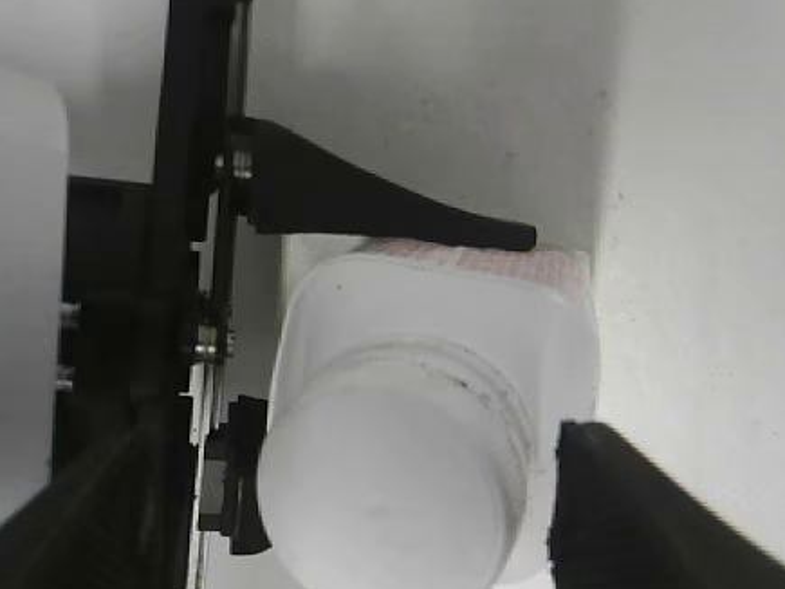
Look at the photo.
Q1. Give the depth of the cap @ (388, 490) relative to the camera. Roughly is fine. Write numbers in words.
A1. twelve centimetres

